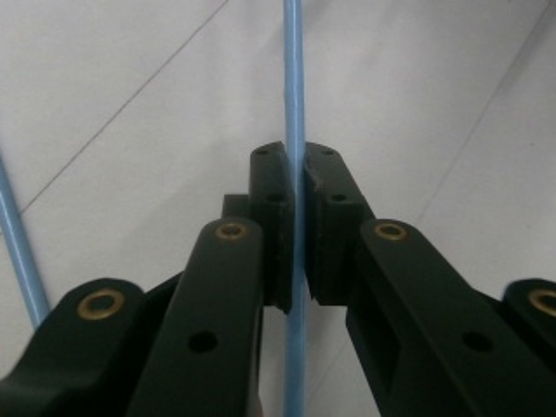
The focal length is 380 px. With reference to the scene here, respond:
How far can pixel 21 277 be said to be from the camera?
0.093 meters

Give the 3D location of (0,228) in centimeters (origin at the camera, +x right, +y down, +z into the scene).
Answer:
(-7.3, 0.5, 9.5)

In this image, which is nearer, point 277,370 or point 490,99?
point 277,370

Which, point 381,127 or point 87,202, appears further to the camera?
point 381,127

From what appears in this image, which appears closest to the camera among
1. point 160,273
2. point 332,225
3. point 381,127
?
point 332,225

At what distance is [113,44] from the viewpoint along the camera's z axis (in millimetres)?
113

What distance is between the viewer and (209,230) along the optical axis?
74mm

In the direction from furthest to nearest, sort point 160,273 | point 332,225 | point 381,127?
point 381,127 → point 160,273 → point 332,225

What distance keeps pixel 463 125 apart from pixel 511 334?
0.093 meters

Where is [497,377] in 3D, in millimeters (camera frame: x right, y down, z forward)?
(26, 20, 46)

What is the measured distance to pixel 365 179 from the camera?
4.58 inches

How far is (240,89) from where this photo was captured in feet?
0.382

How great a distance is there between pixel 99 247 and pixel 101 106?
0.041 m

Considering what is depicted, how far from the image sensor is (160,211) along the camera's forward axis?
4.07 inches

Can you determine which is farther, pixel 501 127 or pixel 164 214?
pixel 501 127

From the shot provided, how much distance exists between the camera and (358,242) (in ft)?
0.243

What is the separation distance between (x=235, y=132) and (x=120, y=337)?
2.89 inches

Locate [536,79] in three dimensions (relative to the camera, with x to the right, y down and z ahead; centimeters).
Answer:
(9.2, -4.6, 13.7)

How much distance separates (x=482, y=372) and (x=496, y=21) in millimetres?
141

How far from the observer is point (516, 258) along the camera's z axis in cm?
11.9

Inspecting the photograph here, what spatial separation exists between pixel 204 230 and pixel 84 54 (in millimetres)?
76

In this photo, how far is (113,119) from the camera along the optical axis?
0.352 ft
